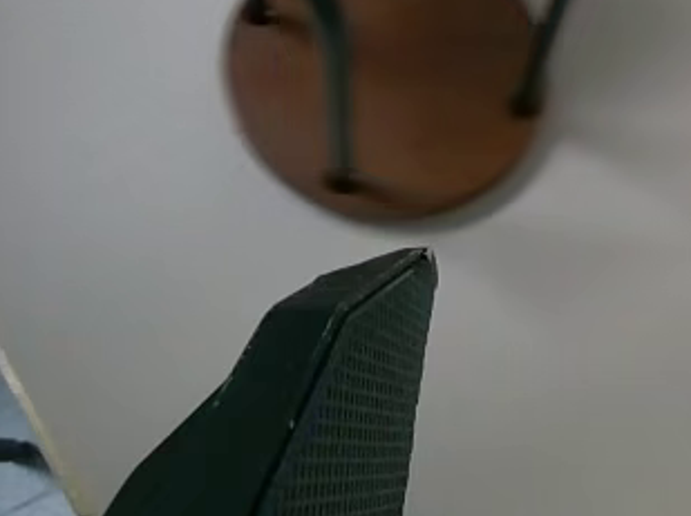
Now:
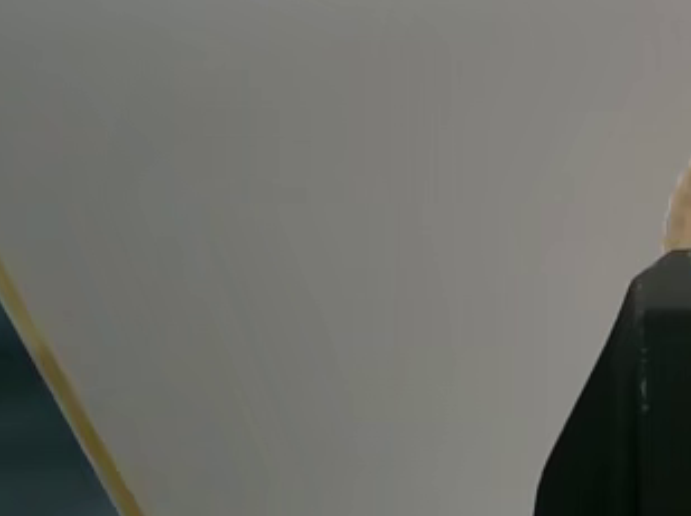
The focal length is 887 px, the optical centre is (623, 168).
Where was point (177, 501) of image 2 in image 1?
out of view
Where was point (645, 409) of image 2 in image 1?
on the gripper
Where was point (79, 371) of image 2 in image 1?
out of view
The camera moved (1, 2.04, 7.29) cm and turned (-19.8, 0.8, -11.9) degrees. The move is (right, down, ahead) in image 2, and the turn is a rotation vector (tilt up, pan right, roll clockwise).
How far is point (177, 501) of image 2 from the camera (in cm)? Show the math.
Same point in image 1: out of view, so can't triangulate
Depth by eye ~ 19.4 cm
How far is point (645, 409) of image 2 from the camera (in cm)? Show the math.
Same point in image 1: it moves with the camera, so can't triangulate
Depth by eye ~ 6.6 cm
